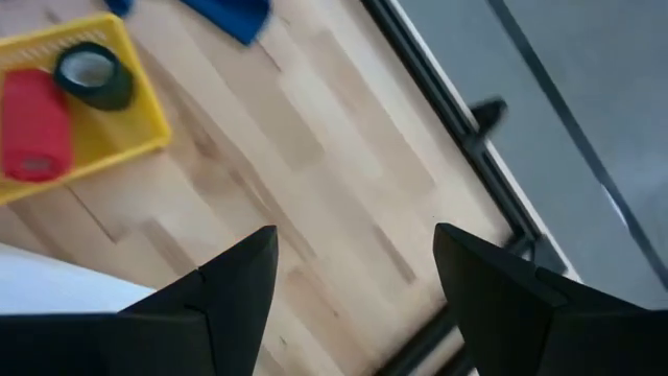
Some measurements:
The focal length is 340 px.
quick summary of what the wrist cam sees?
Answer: Two black gripper fingers over a light wood tabletop, with a yellow basket holding a red item and a dark green roll at upper left, and black frame rails beside a grey floor at right.
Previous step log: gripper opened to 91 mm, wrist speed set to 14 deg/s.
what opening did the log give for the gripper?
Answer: The log says the gripper opened to 91 mm.
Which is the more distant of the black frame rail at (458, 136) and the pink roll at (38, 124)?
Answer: black frame rail
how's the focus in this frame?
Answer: It's soft and a bit blurry overall.
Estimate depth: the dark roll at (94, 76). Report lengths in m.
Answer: 0.274
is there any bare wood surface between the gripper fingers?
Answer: Yes, bare wood is visible there.
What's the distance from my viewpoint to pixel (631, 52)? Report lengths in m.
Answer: 1.540
